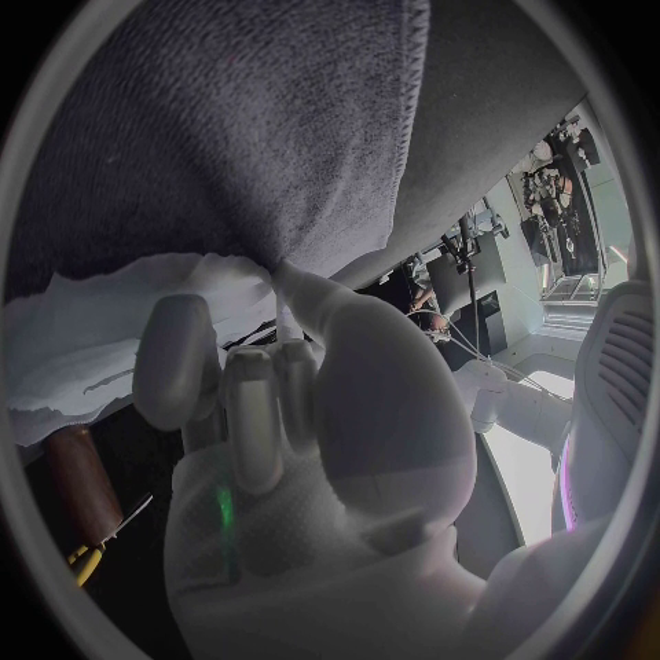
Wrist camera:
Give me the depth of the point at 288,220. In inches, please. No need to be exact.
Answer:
The point at 288,220 is at a depth of 3 inches.
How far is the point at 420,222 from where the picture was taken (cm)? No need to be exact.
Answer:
From where the picture was taken, the point at 420,222 is about 20 centimeters away.
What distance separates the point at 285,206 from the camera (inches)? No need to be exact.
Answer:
The point at 285,206 has a depth from the camera of 3 inches.
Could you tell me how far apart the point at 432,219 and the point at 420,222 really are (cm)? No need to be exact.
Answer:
From the point at 432,219 to the point at 420,222 it is 3 centimeters.
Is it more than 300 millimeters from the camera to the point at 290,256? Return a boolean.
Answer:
False
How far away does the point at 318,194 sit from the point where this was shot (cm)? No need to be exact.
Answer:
The point at 318,194 sits 7 centimeters from the camera.
